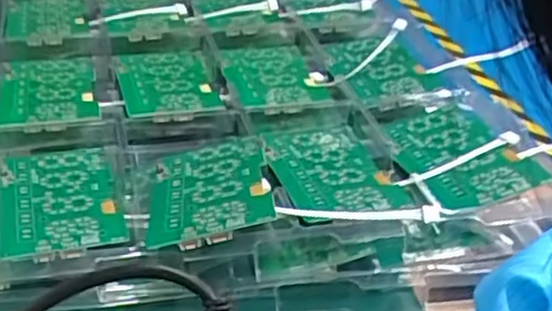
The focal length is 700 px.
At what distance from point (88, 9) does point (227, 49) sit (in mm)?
194

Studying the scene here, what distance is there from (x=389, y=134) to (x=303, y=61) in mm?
148

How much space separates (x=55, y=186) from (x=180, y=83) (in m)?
0.181

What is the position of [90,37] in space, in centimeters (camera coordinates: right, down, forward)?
(-18.7, -12.0, 69.7)

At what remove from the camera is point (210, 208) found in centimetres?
44.3

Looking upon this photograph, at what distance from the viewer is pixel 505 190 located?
20.30 inches

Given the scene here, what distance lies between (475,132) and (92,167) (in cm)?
30.4

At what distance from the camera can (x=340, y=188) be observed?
20.17 inches

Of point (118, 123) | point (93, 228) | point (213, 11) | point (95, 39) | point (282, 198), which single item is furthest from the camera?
point (213, 11)

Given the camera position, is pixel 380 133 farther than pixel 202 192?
Yes

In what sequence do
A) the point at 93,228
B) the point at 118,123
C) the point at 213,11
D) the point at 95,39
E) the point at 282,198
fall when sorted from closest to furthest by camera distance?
the point at 93,228
the point at 282,198
the point at 118,123
the point at 95,39
the point at 213,11

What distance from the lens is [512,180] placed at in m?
0.521

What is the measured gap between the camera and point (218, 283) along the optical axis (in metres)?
0.442

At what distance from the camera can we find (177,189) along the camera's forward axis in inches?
18.99

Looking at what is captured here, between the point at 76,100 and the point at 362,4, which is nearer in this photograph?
the point at 76,100

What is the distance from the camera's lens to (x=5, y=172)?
0.506 m

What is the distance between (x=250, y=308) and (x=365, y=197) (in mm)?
117

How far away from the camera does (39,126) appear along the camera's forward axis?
551 millimetres

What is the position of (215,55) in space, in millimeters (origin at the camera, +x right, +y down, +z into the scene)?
(-60, -98, 689)

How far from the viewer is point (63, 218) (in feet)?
1.502

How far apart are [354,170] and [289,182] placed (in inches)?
2.14

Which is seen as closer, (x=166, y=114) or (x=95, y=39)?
(x=166, y=114)

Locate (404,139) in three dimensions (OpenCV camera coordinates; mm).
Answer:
(105, -13, 590)
